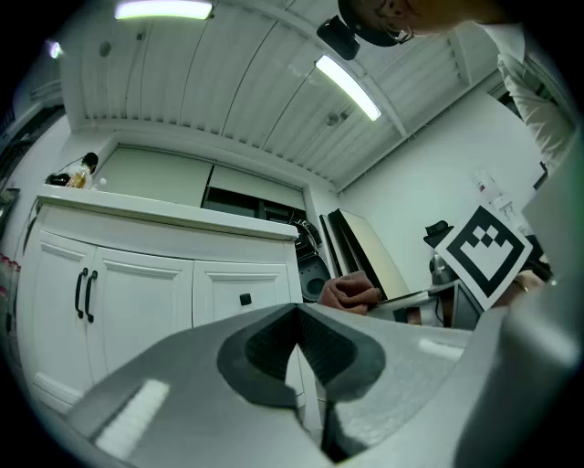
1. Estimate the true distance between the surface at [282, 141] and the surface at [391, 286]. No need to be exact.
Estimated: 279 cm.
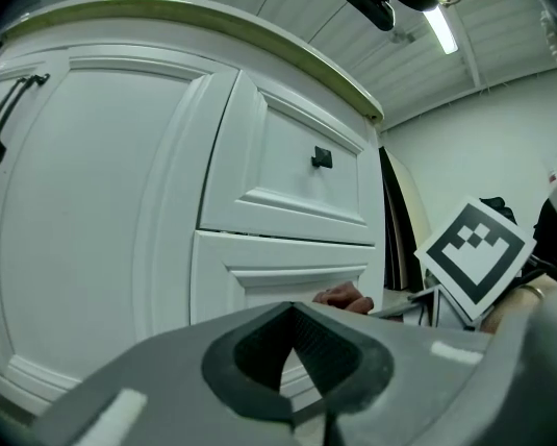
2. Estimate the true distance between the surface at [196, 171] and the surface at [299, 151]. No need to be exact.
Estimated: 14 cm.
